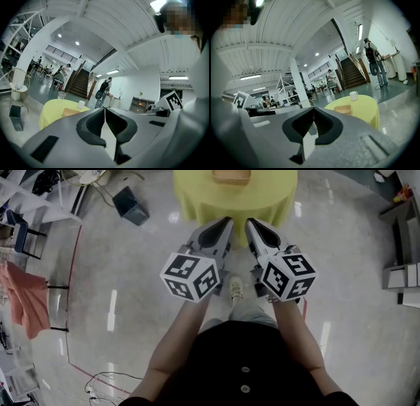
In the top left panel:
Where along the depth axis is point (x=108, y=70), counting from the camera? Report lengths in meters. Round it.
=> 3.81 meters.
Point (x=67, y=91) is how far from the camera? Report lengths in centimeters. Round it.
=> Approximately 230 centimeters.
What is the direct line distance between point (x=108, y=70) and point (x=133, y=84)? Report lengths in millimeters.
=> Best guess: 2257 millimeters.
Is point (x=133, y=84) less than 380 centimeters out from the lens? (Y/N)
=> Y
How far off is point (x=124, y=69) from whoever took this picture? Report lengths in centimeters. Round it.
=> 293 centimeters.
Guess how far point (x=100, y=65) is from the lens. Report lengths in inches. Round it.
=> 136 inches or so.
